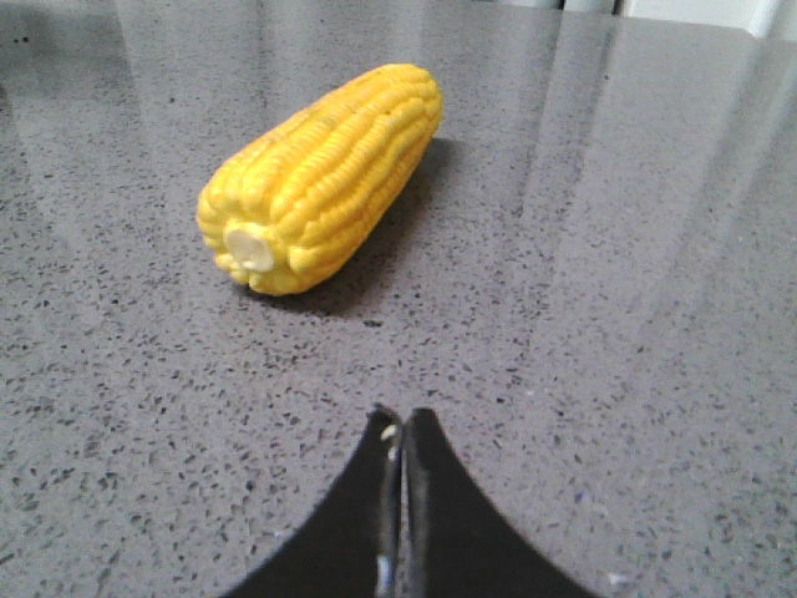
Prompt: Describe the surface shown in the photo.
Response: It is a smooth, slightly shiny grey surface with dark and light speckles.

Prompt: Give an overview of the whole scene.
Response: A yellow corn cob, possibly a toy, lies on a speckled grey surface, left of center in the upper half of the view. The dark tips of a gripper are visible at the bottom, close together and pointing toward the middle of the view. Some pale shapes are partly visible along the top edge at the right.

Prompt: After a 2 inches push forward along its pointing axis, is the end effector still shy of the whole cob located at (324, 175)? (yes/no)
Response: Yes.

